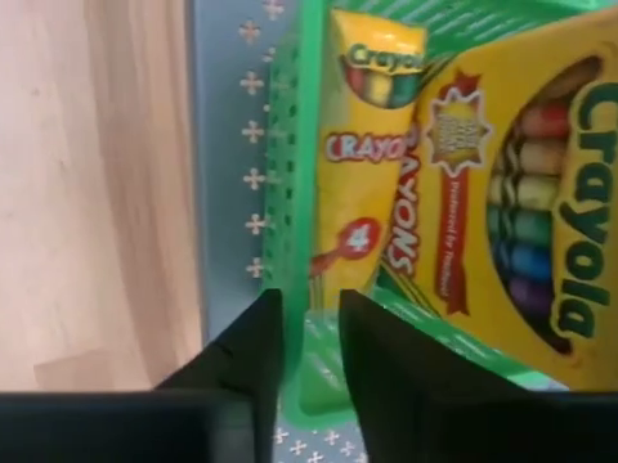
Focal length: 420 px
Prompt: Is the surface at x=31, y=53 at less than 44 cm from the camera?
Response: Yep.

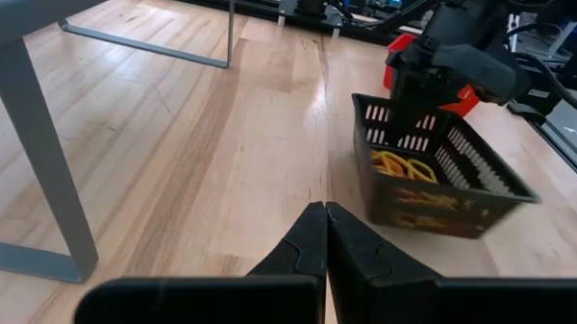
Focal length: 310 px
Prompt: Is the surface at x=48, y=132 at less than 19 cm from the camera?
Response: Yep.

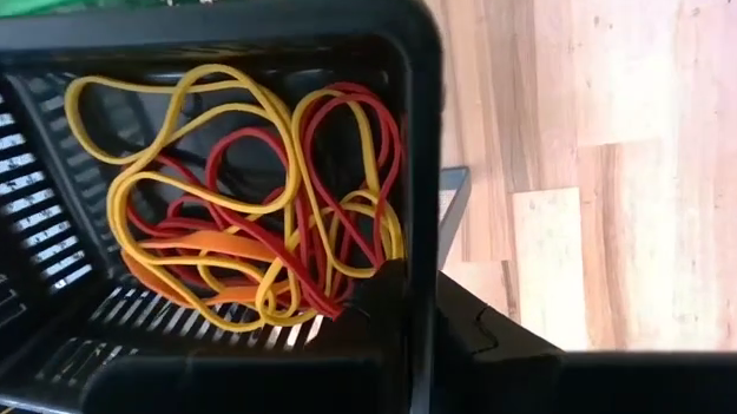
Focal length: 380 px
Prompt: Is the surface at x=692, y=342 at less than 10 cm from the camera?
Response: Nope.

